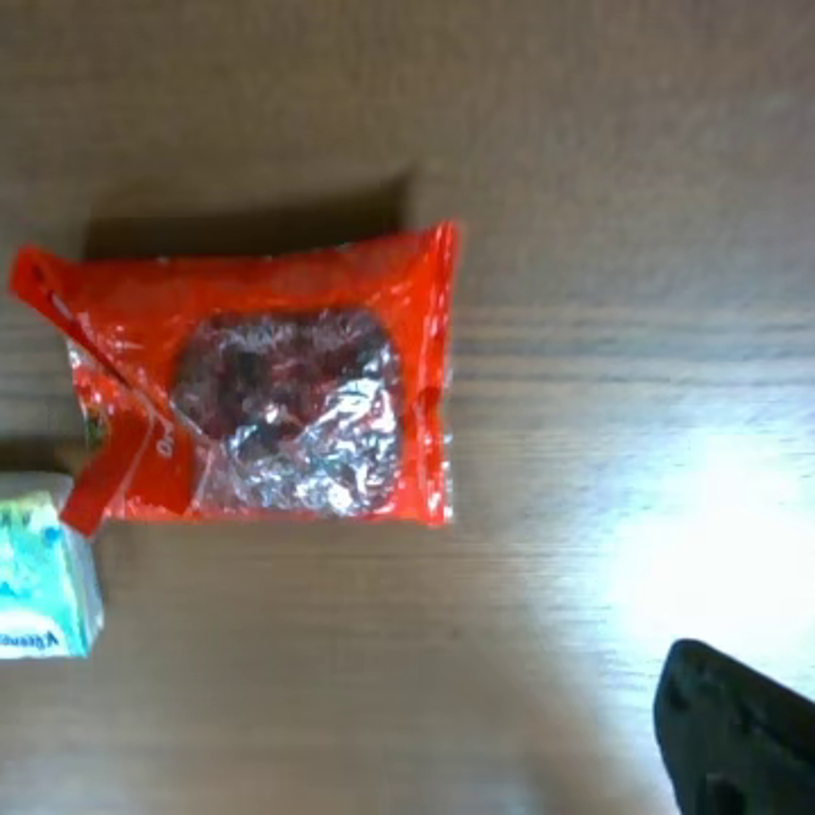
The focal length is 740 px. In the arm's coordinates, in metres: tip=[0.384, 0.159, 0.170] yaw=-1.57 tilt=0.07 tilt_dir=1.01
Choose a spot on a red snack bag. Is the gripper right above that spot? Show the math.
Red snack bag: pixel (259, 363)
Where the gripper would land: (333, 341)
Gap right in the picture ~ -0.024 m
Gap up in the picture ~ -0.008 m
Picture right, in the arm's axes = (cos(yaw), sin(yaw)) = (cos(-1.57), sin(-1.57)) = (0.001, -1.000)
Picture up, in the arm's axes = (-sin(yaw), cos(yaw)) = (1.000, 0.001)
Move = gap right * picture right + gap up * picture up = -0.024 * (0.001, -1.000) + (-0.008) * (1.000, 0.001) = (-0.008, 0.024) m
Goal = tip + move = (0.384, 0.159) + (-0.008, 0.024) = (0.376, 0.183) m
Distance to move = sqrt((-0.008)**2 + 0.024**2) = 0.025 m
Lined up (within 0.02 m)? 0.025 >= 0.02, so no
